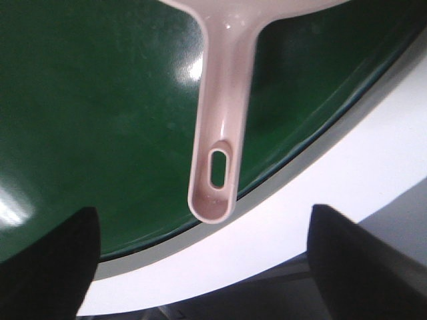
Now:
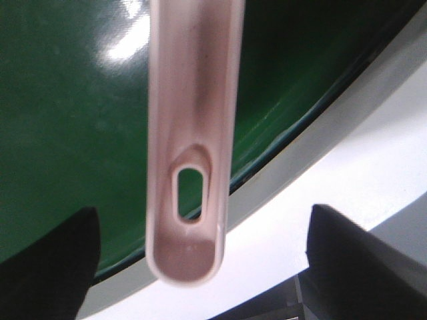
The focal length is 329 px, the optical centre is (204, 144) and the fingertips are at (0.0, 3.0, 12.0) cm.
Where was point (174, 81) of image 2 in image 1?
[214, 99]
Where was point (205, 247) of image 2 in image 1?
[223, 202]
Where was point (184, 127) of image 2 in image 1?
[218, 128]
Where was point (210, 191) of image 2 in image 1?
[231, 169]
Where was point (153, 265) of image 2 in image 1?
[190, 206]
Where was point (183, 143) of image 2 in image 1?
[217, 137]
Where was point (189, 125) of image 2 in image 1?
[220, 126]
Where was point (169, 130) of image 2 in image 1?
[208, 128]
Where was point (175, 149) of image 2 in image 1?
[211, 140]
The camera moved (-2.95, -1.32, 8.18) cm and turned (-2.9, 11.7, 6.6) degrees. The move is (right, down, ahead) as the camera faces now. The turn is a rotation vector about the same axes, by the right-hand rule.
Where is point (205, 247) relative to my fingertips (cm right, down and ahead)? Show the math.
Match in image 1: (223, 202)
Lens distortion: small
Corrected for the turn = (223, 202) rotated by (2.9, -11.7, -6.6) degrees = (161, 187)
Parallax in y = 187 - 247 = -60 px
Pixels from centre = 187 - 144 = 43 px
Depth = (focal length * move down - pixels from centre * move ahead) / parallax = (329 * (-1.32) - 43 * 8.18) / (-60) = (-434.28 - 351.74) / (-60) = -786.02 / (-60) = 13.1 cm
Right of the camera = (x - centre x) * depth / focal length = (205 - 204) * 13.1 / 329 = 0.0 cm
Down from the camera = (y - centre y) * depth / focal length = (247 - 144) * 13.1 / 329 = 4.1 cm
From the fingertips = (right, down, depth) - fingertips = (0.0, 4.1, 13.1) - (0.0, 3.0, 12.0) = (0.0, 1.1, 1.1) cm
Between the fingers? maybe
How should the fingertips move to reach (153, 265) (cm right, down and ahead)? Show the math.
Match in image 1: (190, 206)
Lens distortion: small
Corrected for the turn = (190, 206) rotated by (2.9, -11.7, -6.6) degrees = (128, 196)
Parallax in y = 196 - 265 = -69 px
Pixels from centre = 196 - 144 = 52 px
Depth = (focal length * move down - pixels from centre * move ahead) / parallax = (329 * (-1.32) - 52 * 8.18) / (-69) = (-434.28 - 425.36) / (-69) = -859.64 / (-69) = 12.5 cm
Right of the camera = (x - centre x) * depth / focal length = (153 - 204) * 12.5 / 329 = -1.9 cm
Down from the camera = (y - centre y) * depth / focal length = (265 - 144) * 12.5 / 329 = 4.6 cm
From the fingertips = (right, down, depth) - fingertips = (-1.9, 4.6, 12.5) - (0.0, 3.0, 12.0) = (-1.9, 1.6, 0.5) cm
Between the fingers? maybe
